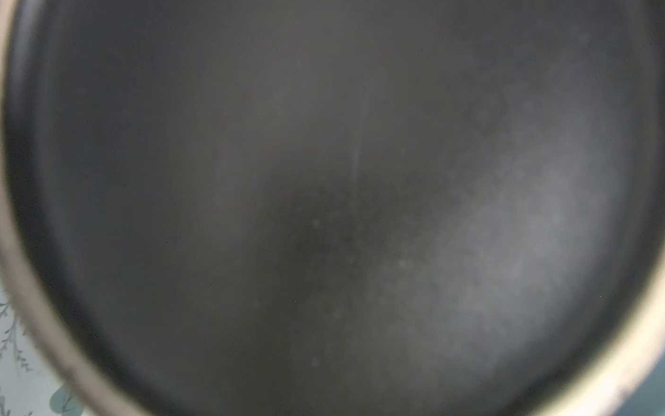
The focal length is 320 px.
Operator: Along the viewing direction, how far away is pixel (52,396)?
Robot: 16.5 centimeters.
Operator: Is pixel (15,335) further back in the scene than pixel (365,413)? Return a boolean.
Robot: True
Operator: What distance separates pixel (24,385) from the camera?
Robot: 16.5 centimeters.
